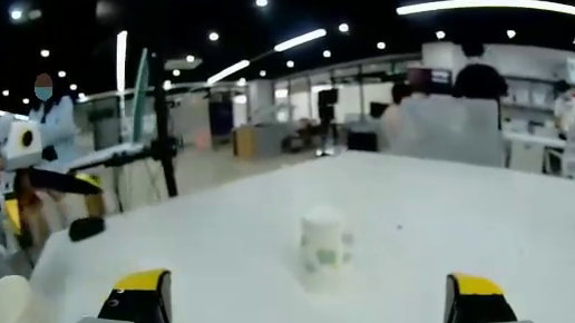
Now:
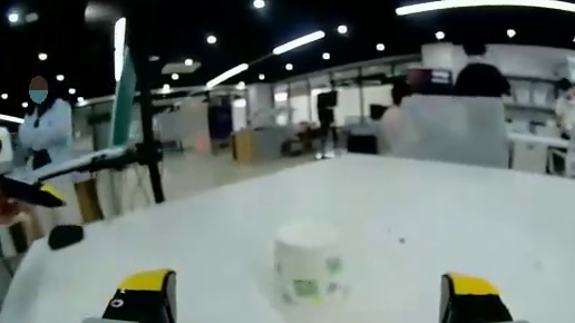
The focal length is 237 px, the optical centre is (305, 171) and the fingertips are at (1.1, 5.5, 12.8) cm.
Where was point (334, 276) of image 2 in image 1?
[340, 268]
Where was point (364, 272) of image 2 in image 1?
[367, 264]
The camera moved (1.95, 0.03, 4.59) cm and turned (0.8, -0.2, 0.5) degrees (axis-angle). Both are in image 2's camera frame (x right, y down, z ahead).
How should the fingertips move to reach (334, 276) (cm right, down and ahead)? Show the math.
Match in image 1: (340, 268)
Lens distortion: too large to triangulate
Depth ≈ 16.6 cm
Right of the camera ≈ 2.2 cm
Down from the camera ≈ 8.0 cm
Offset = (right, down, depth) - fingertips = (2.2, 8.0, 16.6) - (1.1, 5.5, 12.8) = (1.1, 2.5, 3.8) cm
Is that point where the fingertips would close? no
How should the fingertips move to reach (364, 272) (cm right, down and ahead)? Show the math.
Match in image 1: (367, 264)
Lens distortion: small
Corrected for the turn = (367, 264) rotated by (-0.8, 0.2, -0.5) degrees = (369, 267)
Shift in x = 369 - 364 = 5 px, too small to triangulate
Depth ≈ 24.0 cm
Right of the camera ≈ 6.6 cm
Down from the camera ≈ 11.2 cm
Offset = (right, down, depth) - fingertips = (6.6, 11.2, 24.0) - (1.1, 5.5, 12.8) = (5.5, 5.7, 11.2) cm
Is that point where the fingertips would close? no
